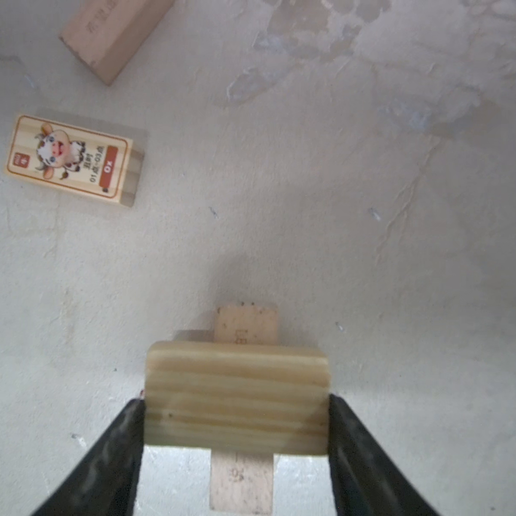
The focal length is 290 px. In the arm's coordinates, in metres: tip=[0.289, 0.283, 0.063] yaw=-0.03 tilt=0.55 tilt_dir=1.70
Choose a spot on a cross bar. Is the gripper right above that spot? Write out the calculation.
Cross bar: pixel (242, 485)
Spot straight below the gripper: (231, 420)
Error right in the picture ≈ 0.002 m
Error up in the picture ≈ -0.031 m
Picture right, in the arm's axes = (cos(yaw), sin(yaw)) = (cos(-0.03), sin(-0.03)) = (1.000, -0.030)
Picture up, in the arm's axes = (-sin(yaw), cos(yaw)) = (0.030, 1.000)
Move = error right × picture right + error up × picture up = 0.002 × (1.000, -0.030) + (-0.031) × (0.030, 1.000) = (0.001, -0.031) m
Target = tip + move = (0.289, 0.283) + (0.001, -0.031) = (0.290, 0.252) m
Distance to move = √(0.001² + (-0.031)²) = 0.031 m
Lined up (within 0.02 m)? 0.031 ≥ 0.02, so no
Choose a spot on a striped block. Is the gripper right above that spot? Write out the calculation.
Striped block: pixel (235, 388)
Spot straight below the gripper: (231, 420)
Error right in the picture ≈ 0.001 m
Error up in the picture ≈ 0.010 m
Picture right, in the arm's axes = (cos(yaw), sin(yaw)) = (cos(-0.03), sin(-0.03)) = (1.000, -0.030)
Picture up, in the arm's axes = (-sin(yaw), cos(yaw)) = (0.030, 1.000)
Move = error right × picture right + error up × picture up = 0.001 × (1.000, -0.030) + 0.010 × (0.030, 1.000) = (0.001, 0.010) m
Target = tip + move = (0.289, 0.283) + (0.001, 0.010) = (0.290, 0.293) m
Distance to move = √(0.001² + 0.010²) = 0.010 m
Lined up (within 0.02 m)? 0.010 < 0.02, so yes
